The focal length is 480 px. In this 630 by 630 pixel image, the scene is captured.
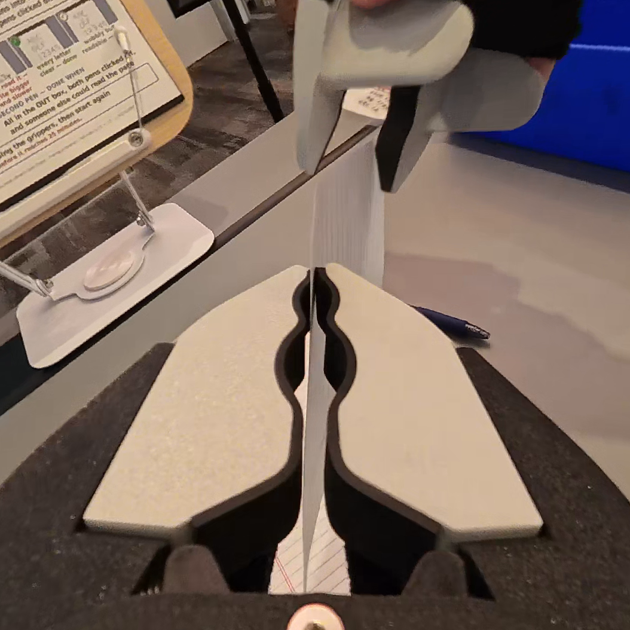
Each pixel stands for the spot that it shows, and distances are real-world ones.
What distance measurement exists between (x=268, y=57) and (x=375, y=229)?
3608 mm

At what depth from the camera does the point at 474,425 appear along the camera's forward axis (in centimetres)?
8.0

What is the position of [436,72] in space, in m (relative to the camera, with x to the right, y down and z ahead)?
(0.035, -0.071, 0.136)

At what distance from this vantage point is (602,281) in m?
0.316

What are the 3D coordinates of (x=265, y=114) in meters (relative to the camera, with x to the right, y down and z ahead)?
(-0.270, -1.121, 2.632)

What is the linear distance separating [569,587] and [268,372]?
55 mm

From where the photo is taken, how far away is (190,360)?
9.2 cm

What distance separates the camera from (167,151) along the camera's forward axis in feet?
9.211

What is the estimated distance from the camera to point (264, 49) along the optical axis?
137.76 inches

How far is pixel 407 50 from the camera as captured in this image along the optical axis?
0.140m

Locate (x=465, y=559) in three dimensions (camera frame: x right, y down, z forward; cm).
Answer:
(1.9, 3.1, 6.2)

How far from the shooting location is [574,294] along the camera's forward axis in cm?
31.8

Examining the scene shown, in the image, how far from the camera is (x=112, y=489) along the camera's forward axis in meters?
0.069

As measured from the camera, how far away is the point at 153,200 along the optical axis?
241.2cm

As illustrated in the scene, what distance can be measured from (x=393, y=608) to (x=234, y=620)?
17 mm
